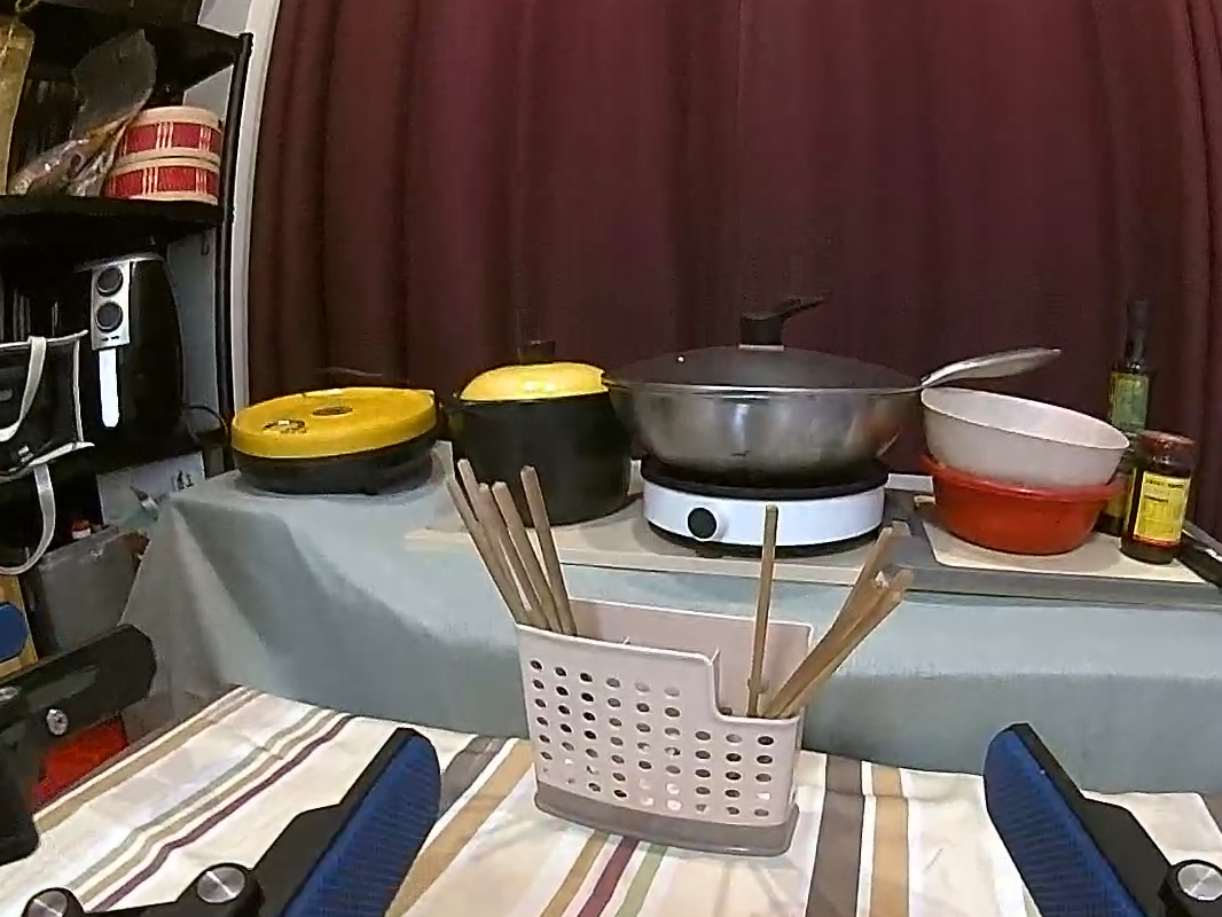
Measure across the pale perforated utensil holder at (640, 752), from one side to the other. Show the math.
Physical size: about 16.2 cm
Edge pixels: (645, 841), (669, 609)
Size in the image = sqrt((669 - 645)^2 + (841 - 609)^2) = 233 px
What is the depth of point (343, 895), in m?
0.079
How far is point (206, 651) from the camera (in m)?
0.733
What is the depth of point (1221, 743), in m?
0.501
